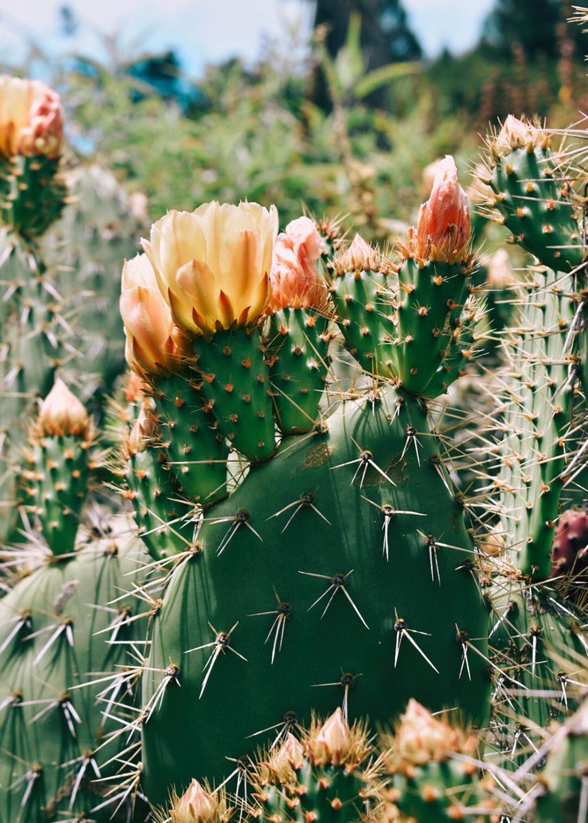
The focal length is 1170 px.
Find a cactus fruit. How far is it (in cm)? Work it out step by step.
Pixel: (222, 308)
Edge pixels: (205, 205), (252, 459)
Apparent size = √((252 - 205)² + (459 - 205)²) = 258 px
True size ≈ 9.0 cm
Depth = focal length · true size / apparent size = 1170 · 9.0 / 258 = 40.8 cm
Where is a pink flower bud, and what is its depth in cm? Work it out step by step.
Pixel: (148, 321)
Edge pixels: (132, 259), (161, 370)
Apparent size = √((161 - 132)² + (370 - 259)²) = 115 px
True size ≈ 4.1 cm
Depth = focal length · true size / apparent size = 1170 · 4.1 / 115 = 41.7 cm
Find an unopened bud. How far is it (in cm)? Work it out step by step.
Pixel: (62, 413)
Edge pixels: (51, 389), (76, 435)
Apparent size = √((76 - 51)² + (435 - 389)²) = 52 px
True size ≈ 2.4 cm
Depth = focal length · true size / apparent size = 1170 · 2.4 / 52 = 54.0 cm
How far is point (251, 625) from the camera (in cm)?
40.7
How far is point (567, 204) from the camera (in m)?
0.435
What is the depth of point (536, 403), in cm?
46.0
